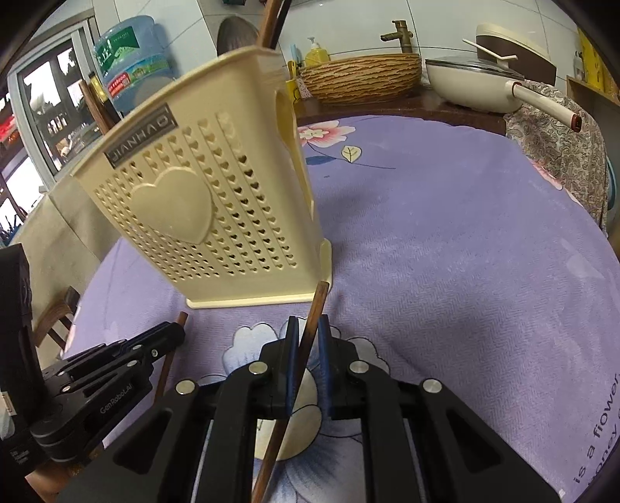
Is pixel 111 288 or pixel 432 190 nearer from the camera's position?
pixel 432 190

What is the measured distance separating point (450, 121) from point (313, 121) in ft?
1.155

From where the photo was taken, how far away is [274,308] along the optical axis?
0.171 m

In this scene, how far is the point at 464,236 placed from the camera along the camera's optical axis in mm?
158

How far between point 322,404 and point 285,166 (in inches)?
4.87

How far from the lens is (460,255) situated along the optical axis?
0.149 meters

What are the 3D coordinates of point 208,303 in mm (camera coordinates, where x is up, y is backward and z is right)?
(-35, -185, -85)

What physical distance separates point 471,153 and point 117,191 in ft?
1.174

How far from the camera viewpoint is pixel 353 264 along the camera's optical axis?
178 millimetres

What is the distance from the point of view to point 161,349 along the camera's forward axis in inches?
5.51

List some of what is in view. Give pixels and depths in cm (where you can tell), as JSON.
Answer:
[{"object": "woven basin", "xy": [360, 77], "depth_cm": 45.0}, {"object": "white pan", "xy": [484, 81]}]

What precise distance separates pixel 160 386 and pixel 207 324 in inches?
2.68

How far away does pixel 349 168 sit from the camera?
28.1 centimetres

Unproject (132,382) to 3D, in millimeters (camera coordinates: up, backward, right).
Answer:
(-69, -93, -100)

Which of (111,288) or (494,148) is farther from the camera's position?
(111,288)

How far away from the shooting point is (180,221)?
0.116 metres

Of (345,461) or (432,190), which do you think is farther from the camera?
(432,190)

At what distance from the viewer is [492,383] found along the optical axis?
3.43 inches
